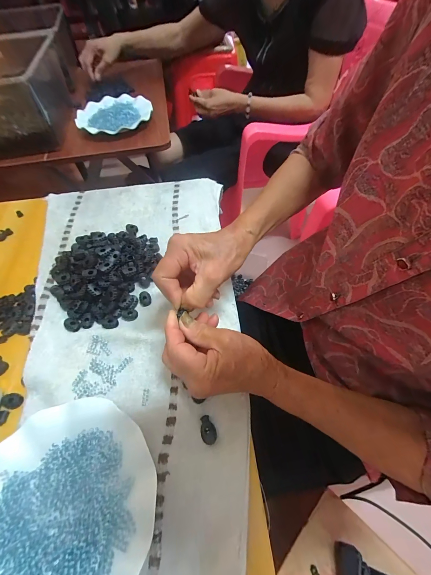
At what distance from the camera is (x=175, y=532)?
24.7 centimetres

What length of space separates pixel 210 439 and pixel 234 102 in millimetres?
794

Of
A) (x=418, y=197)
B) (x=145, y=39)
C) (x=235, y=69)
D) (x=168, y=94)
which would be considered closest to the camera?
(x=418, y=197)

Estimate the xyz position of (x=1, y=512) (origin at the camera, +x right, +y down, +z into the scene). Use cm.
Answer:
(-20.5, 21.4, 24.8)

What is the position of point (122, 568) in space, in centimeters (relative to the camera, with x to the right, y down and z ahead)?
(-8.0, 24.1, 22.4)

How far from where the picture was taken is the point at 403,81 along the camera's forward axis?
0.19 metres

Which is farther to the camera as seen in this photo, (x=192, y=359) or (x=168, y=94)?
(x=168, y=94)

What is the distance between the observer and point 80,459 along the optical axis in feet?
0.89

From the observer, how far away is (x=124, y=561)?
0.741ft

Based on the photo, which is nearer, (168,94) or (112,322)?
(112,322)

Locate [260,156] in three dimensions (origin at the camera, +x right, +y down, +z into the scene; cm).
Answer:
(13.1, -38.4, 72.4)

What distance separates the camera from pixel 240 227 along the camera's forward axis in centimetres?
29.3

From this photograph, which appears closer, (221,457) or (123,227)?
(221,457)

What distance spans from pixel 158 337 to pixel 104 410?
0.341 feet

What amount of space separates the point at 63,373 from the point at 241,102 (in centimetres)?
77.1

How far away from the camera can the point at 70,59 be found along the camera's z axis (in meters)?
0.86

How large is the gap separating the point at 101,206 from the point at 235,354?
421mm

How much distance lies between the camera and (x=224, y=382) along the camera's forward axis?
0.24 meters

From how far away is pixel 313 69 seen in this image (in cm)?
62.0

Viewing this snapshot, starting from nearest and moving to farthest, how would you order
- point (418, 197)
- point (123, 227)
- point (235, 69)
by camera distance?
point (418, 197)
point (123, 227)
point (235, 69)

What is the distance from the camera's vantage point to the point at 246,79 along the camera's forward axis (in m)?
0.90

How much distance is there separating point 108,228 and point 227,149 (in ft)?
1.61

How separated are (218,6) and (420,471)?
3.677 feet
